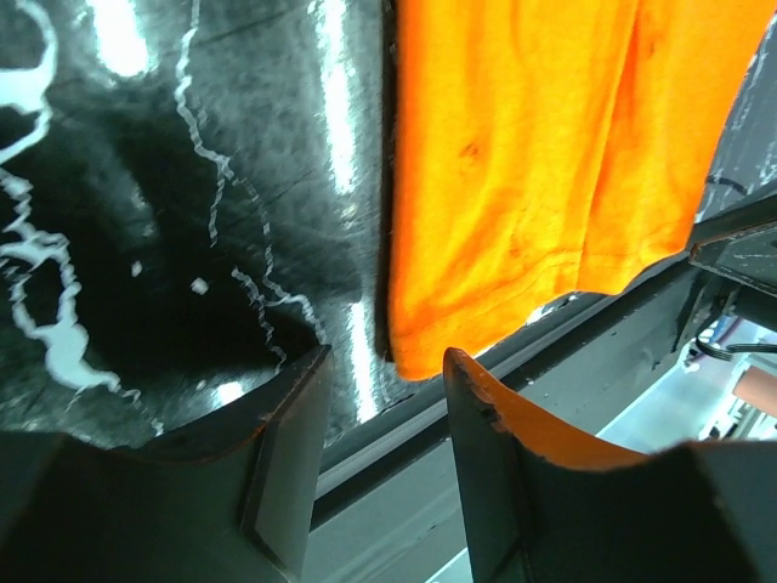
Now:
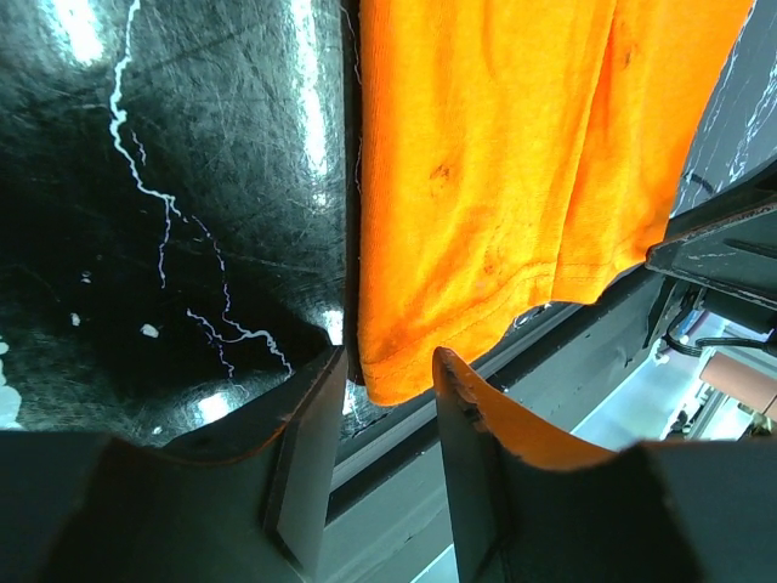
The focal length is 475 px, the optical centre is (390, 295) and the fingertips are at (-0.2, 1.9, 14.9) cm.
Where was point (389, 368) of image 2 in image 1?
[418, 342]
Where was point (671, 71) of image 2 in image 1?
[698, 64]
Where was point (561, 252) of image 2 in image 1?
[586, 241]
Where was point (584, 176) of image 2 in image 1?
[610, 165]
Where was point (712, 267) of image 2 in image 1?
[757, 268]
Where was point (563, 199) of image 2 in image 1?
[589, 187]
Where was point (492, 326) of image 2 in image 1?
[517, 308]
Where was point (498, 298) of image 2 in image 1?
[524, 281]
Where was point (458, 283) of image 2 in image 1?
[484, 263]
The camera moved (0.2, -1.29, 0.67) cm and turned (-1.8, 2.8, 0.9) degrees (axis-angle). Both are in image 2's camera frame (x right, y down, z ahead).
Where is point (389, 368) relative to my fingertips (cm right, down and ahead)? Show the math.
In image 1: (418, 342)
Lens distortion: small
Corrected for the turn = (418, 342) rotated by (1.8, -2.8, -0.9) degrees = (395, 327)
Parallax in y = 327 − 368 = -41 px
Pixels from centre = 327 − 295 = 32 px
Depth = (focal length × move down − pixels from centre × move ahead) ÷ parallax = (475 × (-1.29) − 32 × 0.67) ÷ (-41) = (-612.75 − 21.44) ÷ (-41) = -634.19 ÷ (-41) = 15.5 cm
Right of the camera = (x − centre x) × depth ÷ focal length = (389 − 390) × 15.5 ÷ 475 = 0.0 cm
Down from the camera = (y − centre y) × depth ÷ focal length = (368 − 295) × 15.5 ÷ 475 = 2.4 cm
Offset = (right, down, depth) − fingertips = (0.0, 2.4, 15.5) − (-0.2, 1.9, 14.9) = (0.2, 0.5, 0.6) cm
Between the fingers? yes
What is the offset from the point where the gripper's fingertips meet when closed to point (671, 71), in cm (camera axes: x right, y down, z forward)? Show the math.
In image 1: (698, 64)
Lens distortion: small
Corrected for the turn = (698, 64) rotated by (1.8, -2.8, -0.9) degrees = (667, 48)
Parallax in y = 48 − 71 = -23 px
Pixels from centre = 48 − 295 = -247 px
Depth = (focal length × move down − pixels from centre × move ahead) ÷ parallax = (475 × (-1.29) − (-247) × 0.67) ÷ (-23) = (-612.75 − (-165.49)) ÷ (-23) = -447.26 ÷ (-23) = 19.4 cm
Right of the camera ≈ 11.6 cm
Down from the camera ≈ -9.4 cm
Offset = (right, down, depth) − fingertips = (11.6, -9.4, 19.4) − (-0.2, 1.9, 14.9) = (11.8, -11.3, 4.5) cm
Between the fingers? no
